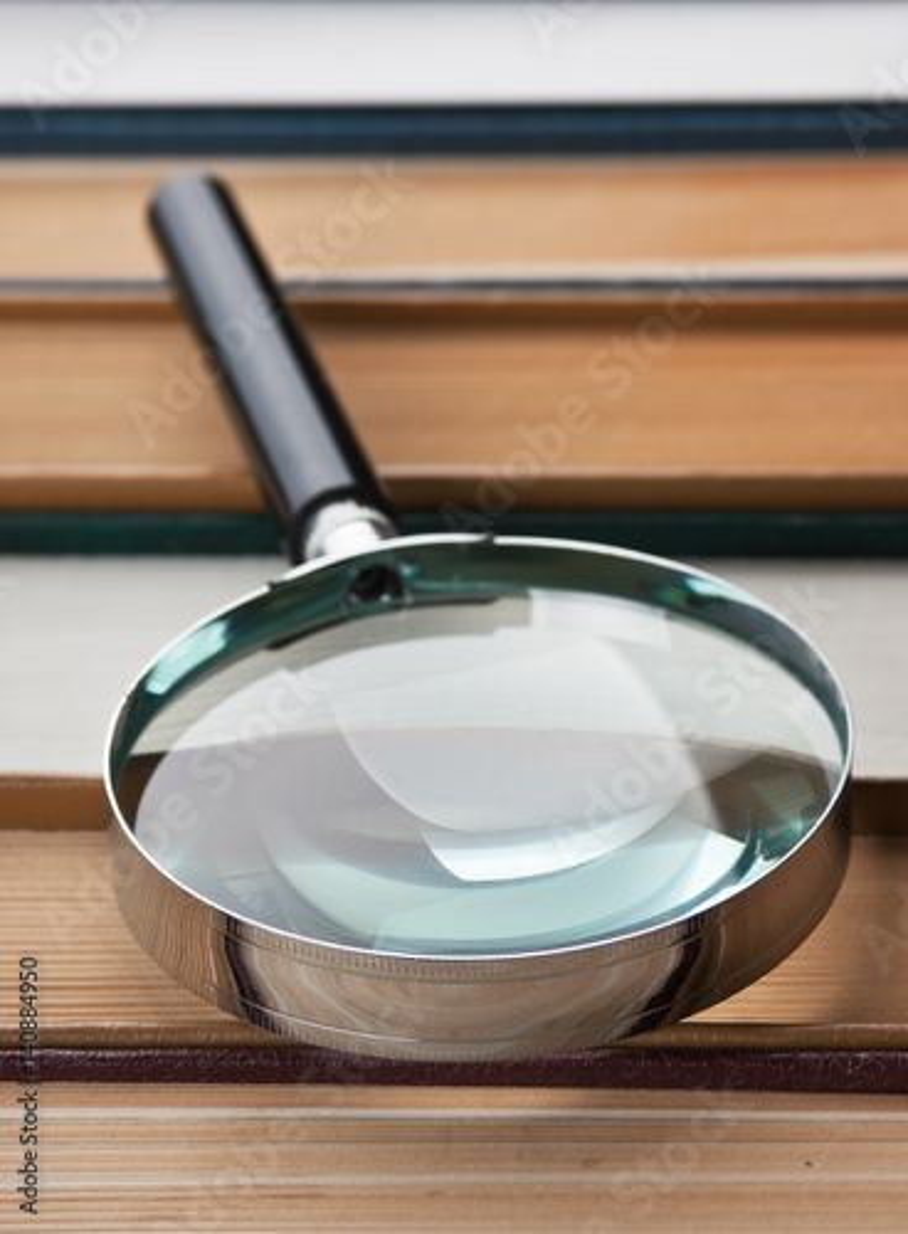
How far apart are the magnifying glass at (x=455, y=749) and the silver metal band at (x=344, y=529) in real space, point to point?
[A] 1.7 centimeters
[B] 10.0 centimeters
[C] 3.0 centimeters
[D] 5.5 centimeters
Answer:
D
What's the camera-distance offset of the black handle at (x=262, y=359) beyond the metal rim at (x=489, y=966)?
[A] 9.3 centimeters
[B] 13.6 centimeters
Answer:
B
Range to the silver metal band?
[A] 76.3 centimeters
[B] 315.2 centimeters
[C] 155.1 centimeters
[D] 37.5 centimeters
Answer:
D
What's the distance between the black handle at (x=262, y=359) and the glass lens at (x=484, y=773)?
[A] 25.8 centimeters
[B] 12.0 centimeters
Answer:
B
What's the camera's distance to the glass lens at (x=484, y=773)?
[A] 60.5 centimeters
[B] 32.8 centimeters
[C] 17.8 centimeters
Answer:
B
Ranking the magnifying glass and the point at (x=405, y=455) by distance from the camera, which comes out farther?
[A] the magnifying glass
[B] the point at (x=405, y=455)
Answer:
B
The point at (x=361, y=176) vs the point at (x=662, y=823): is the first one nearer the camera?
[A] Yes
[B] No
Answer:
B
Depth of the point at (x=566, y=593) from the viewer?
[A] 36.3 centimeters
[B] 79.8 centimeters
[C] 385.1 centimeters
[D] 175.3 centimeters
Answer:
A
